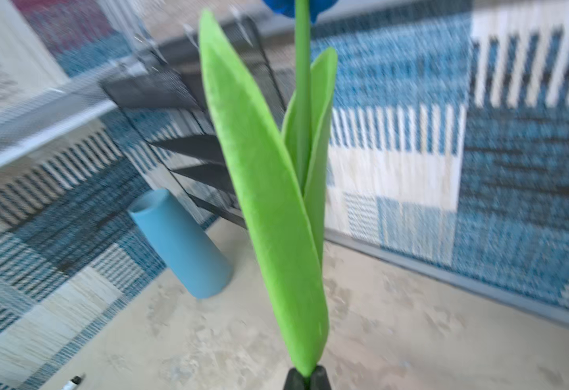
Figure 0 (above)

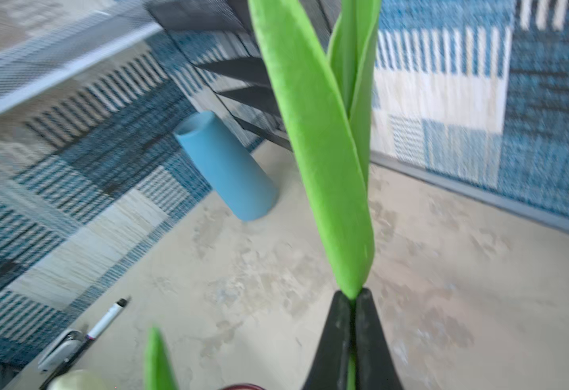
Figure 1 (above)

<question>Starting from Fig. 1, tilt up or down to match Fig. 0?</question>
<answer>Up</answer>
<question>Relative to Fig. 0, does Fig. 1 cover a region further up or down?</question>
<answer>Down</answer>
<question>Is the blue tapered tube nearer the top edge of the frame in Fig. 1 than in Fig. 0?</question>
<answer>Yes</answer>
